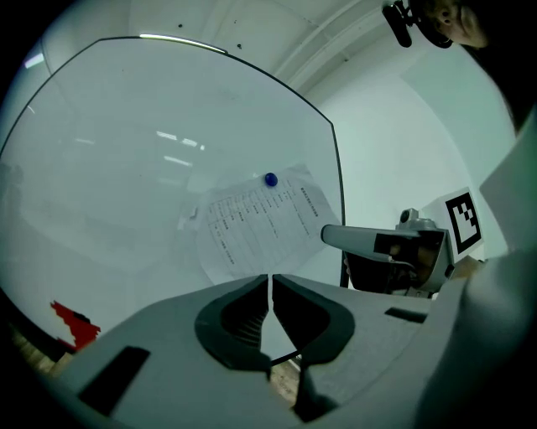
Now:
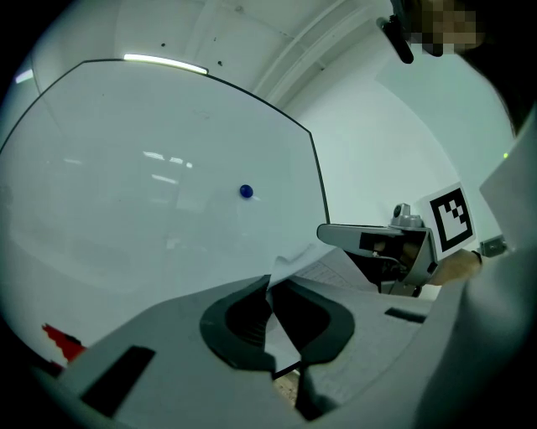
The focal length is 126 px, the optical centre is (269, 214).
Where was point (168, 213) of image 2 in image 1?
[181, 195]
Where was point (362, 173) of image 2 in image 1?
[379, 173]
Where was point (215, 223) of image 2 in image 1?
[229, 209]
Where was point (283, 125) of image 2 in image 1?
[304, 113]
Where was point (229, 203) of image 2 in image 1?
[245, 189]
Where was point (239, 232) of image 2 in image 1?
[253, 221]
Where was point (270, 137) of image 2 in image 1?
[291, 124]
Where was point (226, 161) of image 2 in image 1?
[245, 145]
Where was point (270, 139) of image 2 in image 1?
[291, 126]
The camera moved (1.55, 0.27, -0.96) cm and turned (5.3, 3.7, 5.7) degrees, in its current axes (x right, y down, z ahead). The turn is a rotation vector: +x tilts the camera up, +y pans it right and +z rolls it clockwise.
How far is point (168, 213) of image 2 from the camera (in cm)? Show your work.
Match in image 1: (181, 195)
Lens distortion: too large to triangulate
Depth by eye ≈ 17.3 cm
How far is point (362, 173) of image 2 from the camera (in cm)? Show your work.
Match in image 1: (379, 173)
Lens distortion: too large to triangulate
Depth by eye ≈ 74.9 cm
